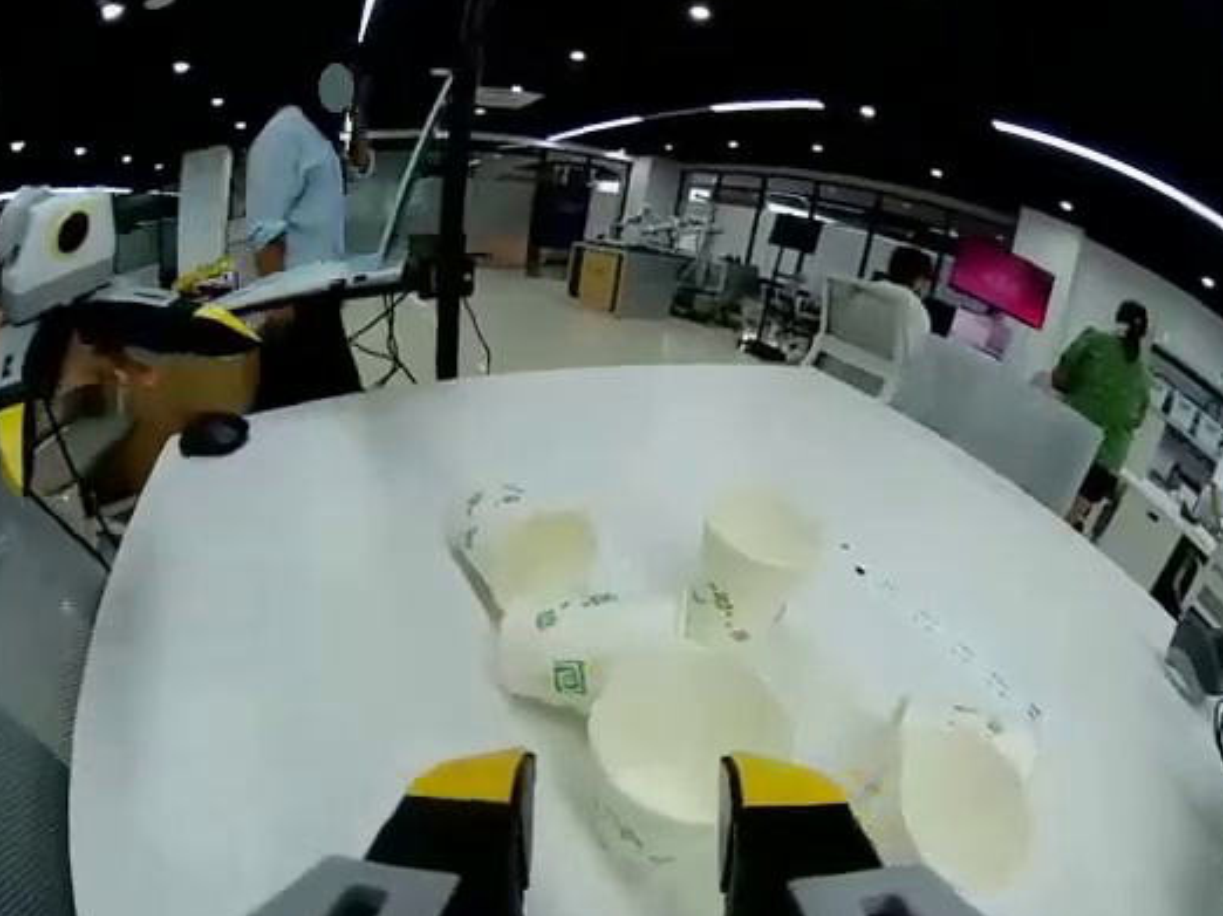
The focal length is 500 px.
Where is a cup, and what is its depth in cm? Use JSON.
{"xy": [757, 549], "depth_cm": 25.6}
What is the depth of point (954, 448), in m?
0.803
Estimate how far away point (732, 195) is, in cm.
512.8
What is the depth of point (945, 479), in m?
0.644
